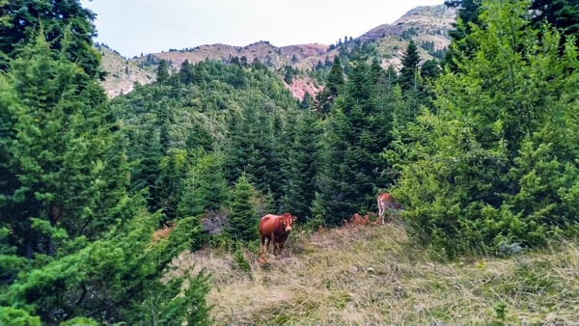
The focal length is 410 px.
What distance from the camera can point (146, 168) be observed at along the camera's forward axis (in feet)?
66.3

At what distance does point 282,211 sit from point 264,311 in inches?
494

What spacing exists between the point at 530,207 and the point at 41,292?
6.76 meters

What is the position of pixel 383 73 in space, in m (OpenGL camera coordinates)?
(7.45, 7.06, -32.69)

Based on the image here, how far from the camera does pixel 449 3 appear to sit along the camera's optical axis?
18.9 meters

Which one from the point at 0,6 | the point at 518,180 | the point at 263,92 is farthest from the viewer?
the point at 263,92

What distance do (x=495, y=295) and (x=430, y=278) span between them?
1055 mm

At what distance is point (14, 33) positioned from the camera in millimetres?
9883

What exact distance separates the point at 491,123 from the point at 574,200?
1.68m

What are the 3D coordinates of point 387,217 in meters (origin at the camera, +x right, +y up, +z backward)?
(2.91, -1.62, -12.29)

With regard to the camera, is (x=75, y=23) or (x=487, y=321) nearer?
(x=487, y=321)

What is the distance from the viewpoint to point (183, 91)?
5156 centimetres

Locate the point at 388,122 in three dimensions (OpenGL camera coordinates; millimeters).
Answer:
(3822, 1585, -15961)

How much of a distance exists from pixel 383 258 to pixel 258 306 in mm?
2473

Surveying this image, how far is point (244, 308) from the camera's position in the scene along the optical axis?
19.8ft

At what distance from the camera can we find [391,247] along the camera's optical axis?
8.05m

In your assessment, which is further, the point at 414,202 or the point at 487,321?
the point at 414,202

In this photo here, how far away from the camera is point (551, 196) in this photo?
6.49 metres

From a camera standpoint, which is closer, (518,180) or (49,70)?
(49,70)

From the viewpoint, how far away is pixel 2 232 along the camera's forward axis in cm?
333

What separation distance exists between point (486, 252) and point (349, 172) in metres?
8.91

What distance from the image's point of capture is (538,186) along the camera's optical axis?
244 inches

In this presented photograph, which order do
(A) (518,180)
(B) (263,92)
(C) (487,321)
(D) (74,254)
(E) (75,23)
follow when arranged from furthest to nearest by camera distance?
(B) (263,92)
(E) (75,23)
(A) (518,180)
(C) (487,321)
(D) (74,254)
